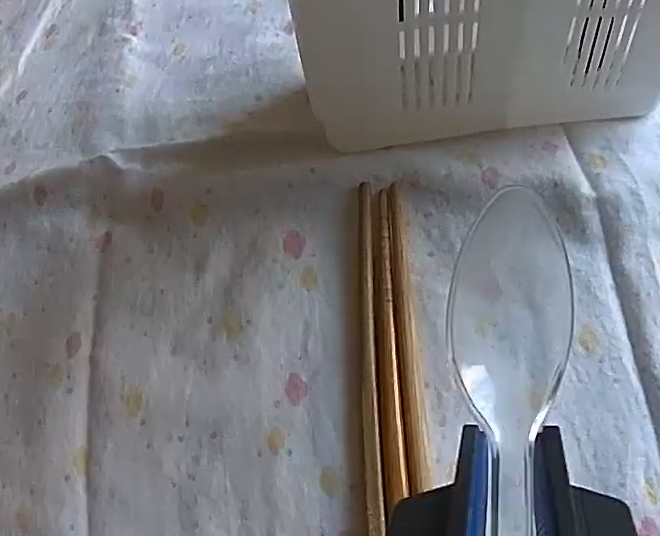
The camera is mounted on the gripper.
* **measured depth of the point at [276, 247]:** 21 centimetres
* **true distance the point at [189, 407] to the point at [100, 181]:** 10 centimetres
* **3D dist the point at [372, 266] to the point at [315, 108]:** 6 centimetres
